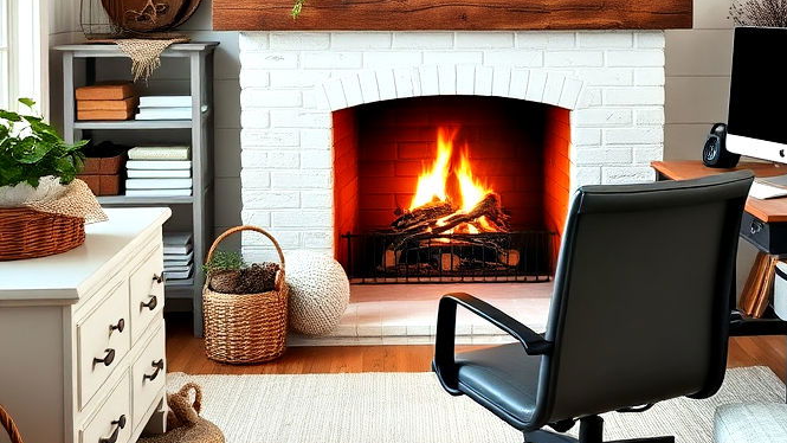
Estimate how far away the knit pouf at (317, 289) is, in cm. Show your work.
Opposite edges: (317, 251), (317, 338)
True size ≈ 33.7 cm
Size in pixels = 338 − 251 = 87 px
Focal length ≈ 1100 px
Distance = focal length × true size / size in pixels = 1100 × 33.7 / 87 = 426.1 cm
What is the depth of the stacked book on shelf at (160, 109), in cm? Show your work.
Opposite edges: (137, 108), (192, 108)
True size ≈ 22.0 cm
Size in pixels = 192 − 137 = 55 px
Distance = focal length × true size / size in pixels = 1100 × 22.0 / 55 = 440.0 cm
